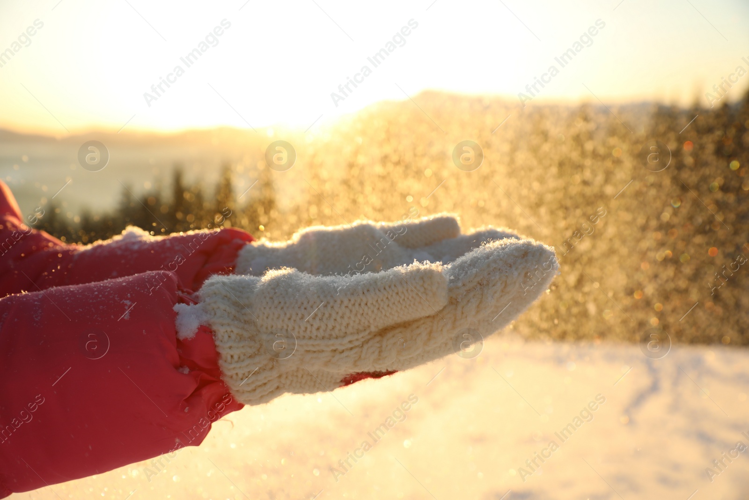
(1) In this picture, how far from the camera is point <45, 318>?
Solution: 30.1 cm.
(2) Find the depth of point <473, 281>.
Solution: 34.9 cm.
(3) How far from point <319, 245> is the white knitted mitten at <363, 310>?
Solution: 11.8 cm.
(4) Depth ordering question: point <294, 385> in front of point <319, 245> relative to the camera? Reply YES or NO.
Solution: YES.
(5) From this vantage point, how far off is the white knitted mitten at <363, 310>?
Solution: 33.7 cm.
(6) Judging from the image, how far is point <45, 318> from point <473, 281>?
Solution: 23.6 cm.
